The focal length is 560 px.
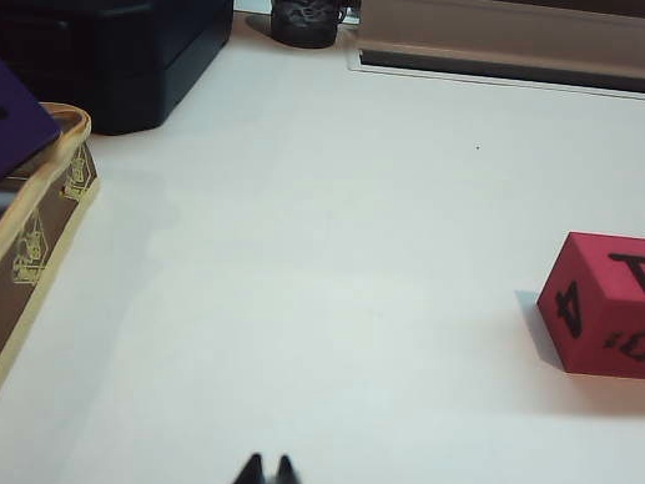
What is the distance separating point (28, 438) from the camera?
8.75 inches

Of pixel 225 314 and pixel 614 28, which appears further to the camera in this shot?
pixel 614 28

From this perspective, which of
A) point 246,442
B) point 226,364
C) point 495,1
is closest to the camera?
point 246,442

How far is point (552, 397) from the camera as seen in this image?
266 mm

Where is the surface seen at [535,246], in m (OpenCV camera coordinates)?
(0.137, 0.003, 0.365)

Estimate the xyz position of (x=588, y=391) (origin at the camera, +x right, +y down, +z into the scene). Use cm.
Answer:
(12.7, 7.2, 27.2)

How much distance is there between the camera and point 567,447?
244 mm

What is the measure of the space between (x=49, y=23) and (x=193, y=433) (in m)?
0.29

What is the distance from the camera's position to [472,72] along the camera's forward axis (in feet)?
2.00

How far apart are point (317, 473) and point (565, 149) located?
37.5 centimetres

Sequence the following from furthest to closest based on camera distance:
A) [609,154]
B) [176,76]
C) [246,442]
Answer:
[609,154] → [176,76] → [246,442]

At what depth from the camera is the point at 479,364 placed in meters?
0.28

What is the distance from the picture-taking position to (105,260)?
0.31m

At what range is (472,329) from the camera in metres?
0.30

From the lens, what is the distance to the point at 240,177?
0.40 meters

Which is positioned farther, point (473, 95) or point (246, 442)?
point (473, 95)

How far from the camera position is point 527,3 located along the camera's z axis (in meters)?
0.68

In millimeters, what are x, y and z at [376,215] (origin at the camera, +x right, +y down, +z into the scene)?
(36, -18, 374)

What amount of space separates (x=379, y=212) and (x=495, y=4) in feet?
1.31

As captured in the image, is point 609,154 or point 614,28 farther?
point 614,28

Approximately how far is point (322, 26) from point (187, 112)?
0.23m

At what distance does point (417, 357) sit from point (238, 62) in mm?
393

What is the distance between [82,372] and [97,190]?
147 mm
